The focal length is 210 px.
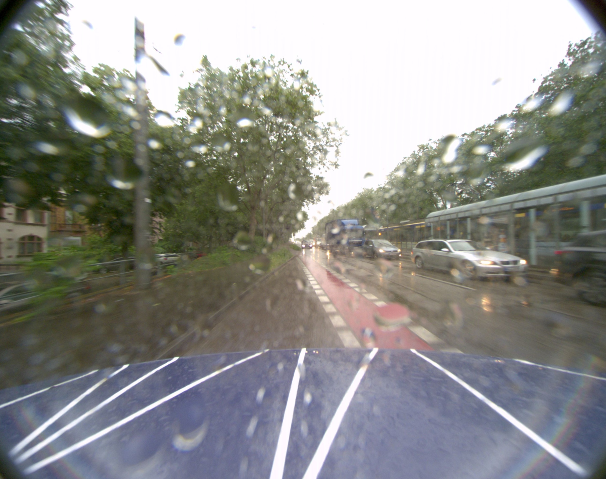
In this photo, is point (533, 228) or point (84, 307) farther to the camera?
point (533, 228)

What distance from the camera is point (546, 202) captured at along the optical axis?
24.4 ft

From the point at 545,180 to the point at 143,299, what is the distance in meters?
39.2

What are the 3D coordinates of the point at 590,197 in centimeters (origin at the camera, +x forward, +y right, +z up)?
(636, 856, 134)

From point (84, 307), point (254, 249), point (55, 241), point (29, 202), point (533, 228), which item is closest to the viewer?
point (84, 307)

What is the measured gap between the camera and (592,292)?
438cm

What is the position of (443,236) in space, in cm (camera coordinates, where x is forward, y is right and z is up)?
(1263, 826, 30)

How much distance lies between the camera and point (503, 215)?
1055 centimetres

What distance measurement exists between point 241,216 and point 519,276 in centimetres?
4209

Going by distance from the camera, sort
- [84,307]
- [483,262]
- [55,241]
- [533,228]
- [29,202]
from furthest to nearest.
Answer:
[55,241]
[29,202]
[533,228]
[483,262]
[84,307]

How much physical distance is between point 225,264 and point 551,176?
36876 mm

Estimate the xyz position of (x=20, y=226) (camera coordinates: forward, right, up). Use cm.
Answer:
(2202, -2933, 163)

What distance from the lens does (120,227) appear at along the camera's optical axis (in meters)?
17.6

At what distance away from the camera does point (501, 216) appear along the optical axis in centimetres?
898

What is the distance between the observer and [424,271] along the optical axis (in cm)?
992

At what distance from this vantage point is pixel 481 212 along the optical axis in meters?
10.0

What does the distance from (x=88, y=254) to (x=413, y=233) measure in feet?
114

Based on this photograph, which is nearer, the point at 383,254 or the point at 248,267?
the point at 248,267

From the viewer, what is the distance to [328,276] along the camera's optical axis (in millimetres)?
9638

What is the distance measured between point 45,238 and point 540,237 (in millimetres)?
41523

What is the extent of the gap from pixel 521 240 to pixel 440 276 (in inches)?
134

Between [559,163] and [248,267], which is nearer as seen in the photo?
[248,267]

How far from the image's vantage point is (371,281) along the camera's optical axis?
817cm
